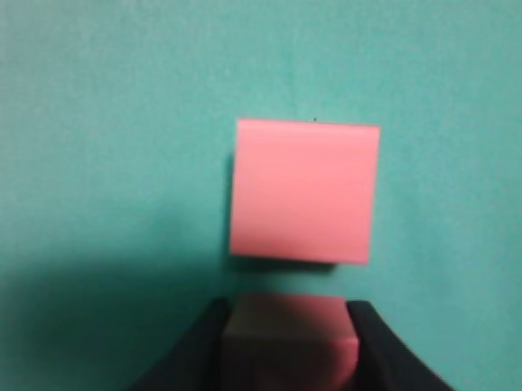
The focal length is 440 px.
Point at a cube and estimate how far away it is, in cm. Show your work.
Position in the image: (303, 175)
Opposite edges: (233, 185), (373, 195)
Size in pixels = sqrt((373 - 233)**2 + (195 - 185)**2) = 140 px
True size ~ 3.0 cm
Distance = focal length * true size / size in pixels = 440 * 3.0 / 140 = 9.4 cm
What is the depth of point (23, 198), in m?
0.128
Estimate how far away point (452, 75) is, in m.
0.120
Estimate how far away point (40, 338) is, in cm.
13.1
